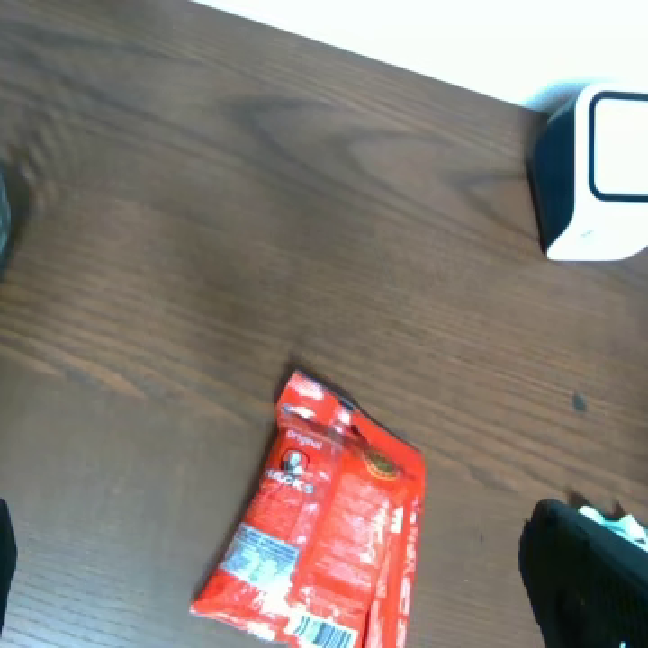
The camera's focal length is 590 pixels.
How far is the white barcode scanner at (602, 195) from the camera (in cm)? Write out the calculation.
True size ≈ 13.9 cm
Endpoints: (602, 85), (602, 260)
Apparent size = 260 − 85 = 175 px
Depth = focal length × true size / apparent size = 590 × 13.9 / 175 = 46.9 cm
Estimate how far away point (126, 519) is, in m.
0.387
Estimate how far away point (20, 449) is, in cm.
39.0
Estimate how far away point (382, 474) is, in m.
0.386
